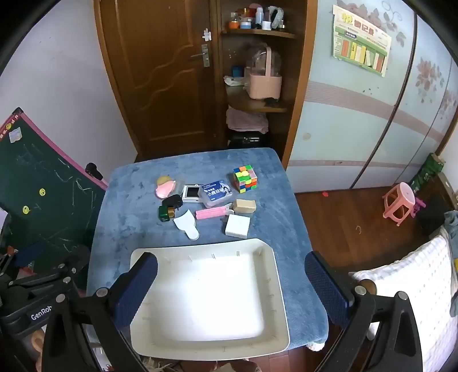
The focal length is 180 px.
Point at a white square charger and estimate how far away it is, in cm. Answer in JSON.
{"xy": [237, 226], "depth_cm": 43.8}
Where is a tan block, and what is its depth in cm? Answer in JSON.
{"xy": [245, 206], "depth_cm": 45.8}
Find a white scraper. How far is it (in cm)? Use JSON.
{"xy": [187, 225], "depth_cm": 45.5}
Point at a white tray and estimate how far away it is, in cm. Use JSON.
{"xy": [276, 287], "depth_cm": 31.4}
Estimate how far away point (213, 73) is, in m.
1.05
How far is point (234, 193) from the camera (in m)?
0.53
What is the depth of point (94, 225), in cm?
57.8
